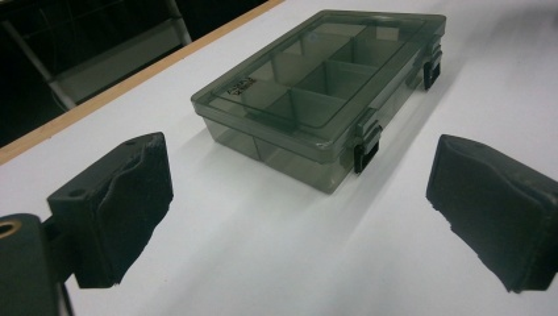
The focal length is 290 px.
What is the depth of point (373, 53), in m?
0.264
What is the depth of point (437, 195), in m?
0.090
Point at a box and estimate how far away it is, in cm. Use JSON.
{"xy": [323, 84], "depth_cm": 25.1}
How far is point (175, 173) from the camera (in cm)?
24.1
